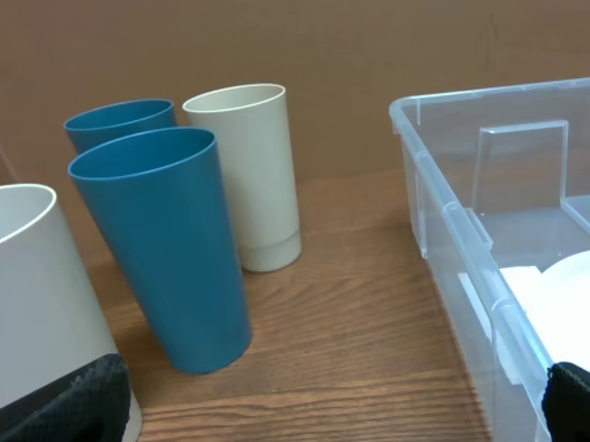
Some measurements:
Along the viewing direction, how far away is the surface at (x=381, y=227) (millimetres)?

About 472 millimetres.

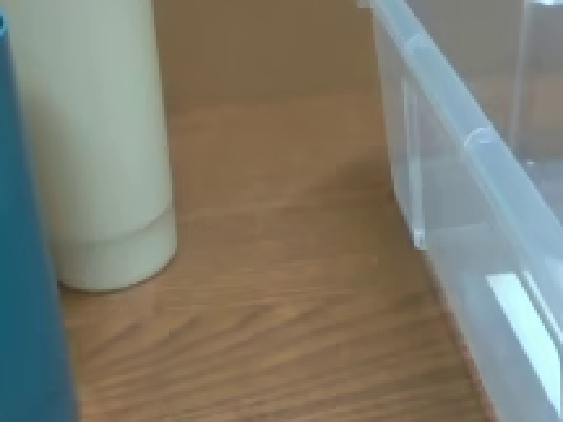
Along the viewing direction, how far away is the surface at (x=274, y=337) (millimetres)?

About 383 millimetres.

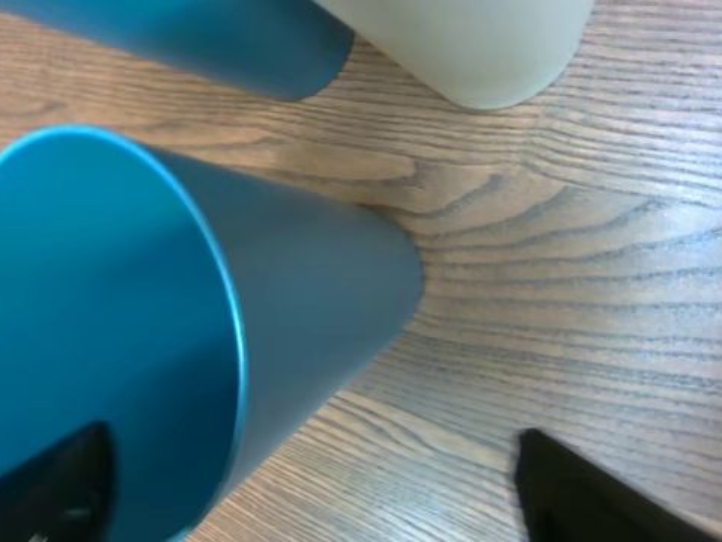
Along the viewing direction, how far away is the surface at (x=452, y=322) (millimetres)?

About 235 millimetres.

